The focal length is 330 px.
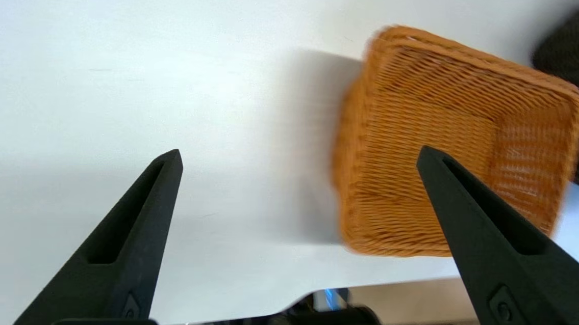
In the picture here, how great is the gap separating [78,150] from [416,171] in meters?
0.346

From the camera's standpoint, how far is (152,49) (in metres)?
0.287

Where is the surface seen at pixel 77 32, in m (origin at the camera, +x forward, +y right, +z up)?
(0.265, -0.173, 0.106)

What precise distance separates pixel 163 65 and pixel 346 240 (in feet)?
0.726

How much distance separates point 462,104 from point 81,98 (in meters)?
0.389

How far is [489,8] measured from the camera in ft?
1.385

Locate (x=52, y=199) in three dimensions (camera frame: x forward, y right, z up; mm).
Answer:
(270, -201, -32)

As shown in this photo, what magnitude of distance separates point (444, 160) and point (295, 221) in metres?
0.257

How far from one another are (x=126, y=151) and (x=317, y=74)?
0.656ft

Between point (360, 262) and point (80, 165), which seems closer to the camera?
point (80, 165)

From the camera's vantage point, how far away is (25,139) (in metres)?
0.259

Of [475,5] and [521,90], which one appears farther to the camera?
[475,5]

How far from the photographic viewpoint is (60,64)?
26.3cm

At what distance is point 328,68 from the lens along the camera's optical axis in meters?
0.351

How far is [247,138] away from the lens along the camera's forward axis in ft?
1.070

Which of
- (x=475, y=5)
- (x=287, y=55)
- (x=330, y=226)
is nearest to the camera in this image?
(x=287, y=55)

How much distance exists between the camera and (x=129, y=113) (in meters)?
0.285

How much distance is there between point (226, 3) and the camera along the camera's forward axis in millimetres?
306

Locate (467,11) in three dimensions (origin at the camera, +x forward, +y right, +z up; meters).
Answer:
(0.410, 0.216, 0.183)

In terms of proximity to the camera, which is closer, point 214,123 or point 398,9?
point 214,123

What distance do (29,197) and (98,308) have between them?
27.0 cm

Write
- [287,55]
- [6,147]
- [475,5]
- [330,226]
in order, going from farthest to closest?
[475,5], [330,226], [287,55], [6,147]

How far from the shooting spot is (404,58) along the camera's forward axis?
29.9 cm
